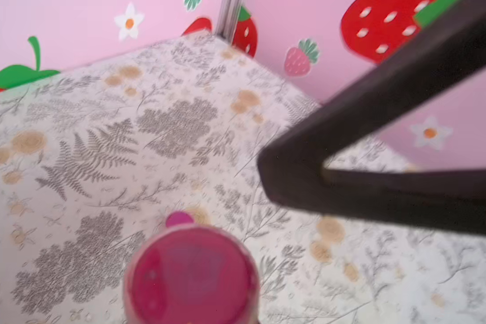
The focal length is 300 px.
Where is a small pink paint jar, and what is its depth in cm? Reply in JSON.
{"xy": [203, 251], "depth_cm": 7.1}
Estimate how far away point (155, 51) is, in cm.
58.8
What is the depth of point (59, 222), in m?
0.32
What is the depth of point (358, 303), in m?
0.32
